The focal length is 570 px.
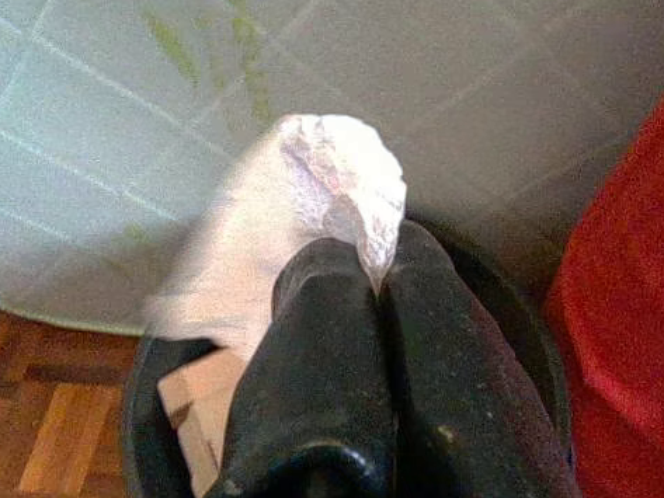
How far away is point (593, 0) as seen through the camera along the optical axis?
30.4cm

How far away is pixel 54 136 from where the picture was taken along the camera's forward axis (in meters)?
0.443

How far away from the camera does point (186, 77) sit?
1.248 feet

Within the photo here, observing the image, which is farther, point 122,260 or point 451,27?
point 122,260

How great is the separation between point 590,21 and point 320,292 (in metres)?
0.316

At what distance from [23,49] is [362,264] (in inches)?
15.10

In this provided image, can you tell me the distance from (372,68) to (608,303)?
0.680ft

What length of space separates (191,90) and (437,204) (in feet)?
0.671

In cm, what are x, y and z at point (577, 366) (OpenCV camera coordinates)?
(17.4, 8.4, 39.3)

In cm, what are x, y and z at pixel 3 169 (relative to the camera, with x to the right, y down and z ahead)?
(-27.4, -6.7, 48.6)

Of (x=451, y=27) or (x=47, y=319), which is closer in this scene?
(x=451, y=27)

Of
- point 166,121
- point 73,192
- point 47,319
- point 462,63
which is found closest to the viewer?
point 462,63

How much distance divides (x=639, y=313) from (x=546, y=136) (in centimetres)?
13.6

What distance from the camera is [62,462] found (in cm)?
67.3

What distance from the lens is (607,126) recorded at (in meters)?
0.372

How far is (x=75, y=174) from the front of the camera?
47.9 centimetres

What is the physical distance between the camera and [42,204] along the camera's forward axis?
520 millimetres

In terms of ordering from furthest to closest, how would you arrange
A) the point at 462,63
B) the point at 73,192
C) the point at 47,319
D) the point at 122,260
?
the point at 47,319
the point at 122,260
the point at 73,192
the point at 462,63

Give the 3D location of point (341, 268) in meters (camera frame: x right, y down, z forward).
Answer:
(0.001, 0.003, 0.074)

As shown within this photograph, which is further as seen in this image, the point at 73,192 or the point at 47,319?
the point at 47,319

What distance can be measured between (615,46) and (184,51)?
26.0cm

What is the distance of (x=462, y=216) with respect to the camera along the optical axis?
1.531 ft

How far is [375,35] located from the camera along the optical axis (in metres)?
0.337
